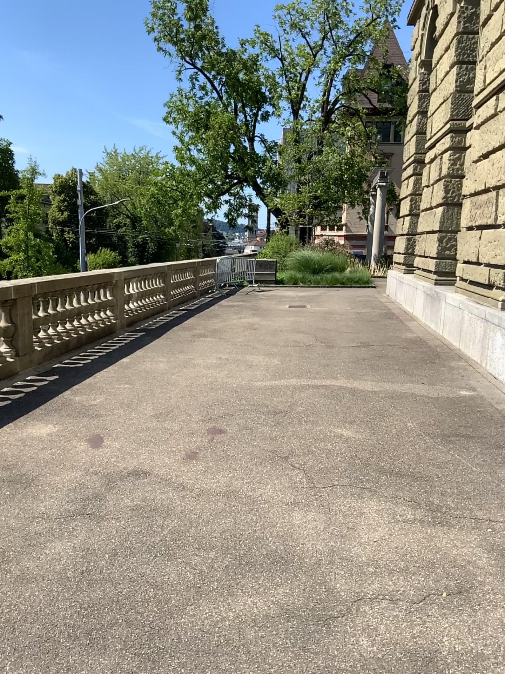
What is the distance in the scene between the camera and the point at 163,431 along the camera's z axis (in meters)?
4.64

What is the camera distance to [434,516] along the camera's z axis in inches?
123

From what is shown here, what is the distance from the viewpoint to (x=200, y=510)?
3.23 meters

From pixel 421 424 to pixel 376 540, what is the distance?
1.98 m

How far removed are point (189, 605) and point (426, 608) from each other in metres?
1.00

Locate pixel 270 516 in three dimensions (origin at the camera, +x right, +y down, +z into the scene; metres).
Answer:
(0.11, 1.05, 3.16)

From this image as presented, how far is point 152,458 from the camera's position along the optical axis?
396 centimetres

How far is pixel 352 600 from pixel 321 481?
120 centimetres

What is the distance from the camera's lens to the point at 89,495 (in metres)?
3.51

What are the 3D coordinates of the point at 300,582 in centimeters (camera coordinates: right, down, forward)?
(22, 115, 256)

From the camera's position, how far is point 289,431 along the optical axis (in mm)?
4598

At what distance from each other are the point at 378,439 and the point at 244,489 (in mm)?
1344

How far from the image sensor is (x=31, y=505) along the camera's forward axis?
335 centimetres

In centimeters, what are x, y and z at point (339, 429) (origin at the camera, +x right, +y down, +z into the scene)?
(72, 82, 461)

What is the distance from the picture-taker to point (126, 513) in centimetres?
322

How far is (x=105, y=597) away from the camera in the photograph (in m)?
2.46

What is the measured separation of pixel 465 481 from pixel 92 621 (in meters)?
2.39
